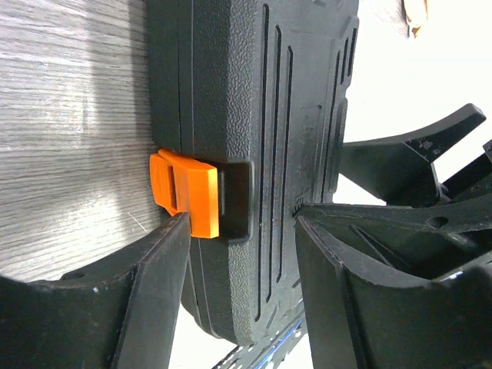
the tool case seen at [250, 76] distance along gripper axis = 3.4 cm
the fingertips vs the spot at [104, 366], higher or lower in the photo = higher
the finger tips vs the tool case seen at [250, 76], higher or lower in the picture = lower
